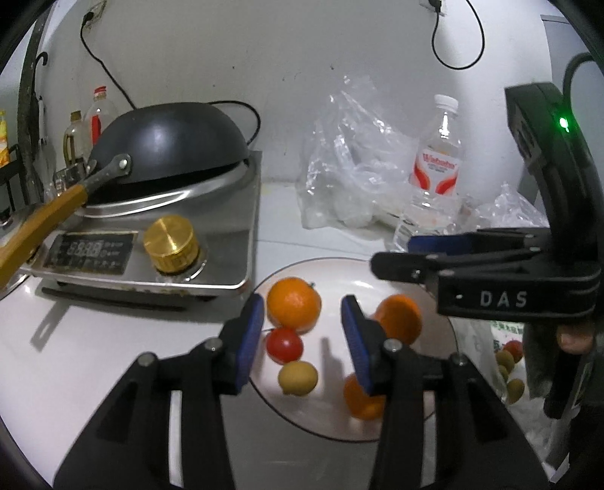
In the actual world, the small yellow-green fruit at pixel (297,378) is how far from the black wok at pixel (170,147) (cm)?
~28.0cm
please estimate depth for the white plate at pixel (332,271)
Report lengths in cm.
~23.1cm
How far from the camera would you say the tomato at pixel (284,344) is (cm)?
~14.7cm
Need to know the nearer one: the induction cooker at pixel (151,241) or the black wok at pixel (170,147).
The induction cooker
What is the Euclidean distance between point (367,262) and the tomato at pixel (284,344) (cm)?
~12.8cm
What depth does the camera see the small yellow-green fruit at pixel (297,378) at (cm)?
~12.7cm
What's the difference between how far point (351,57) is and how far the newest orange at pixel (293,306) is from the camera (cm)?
~24.1cm
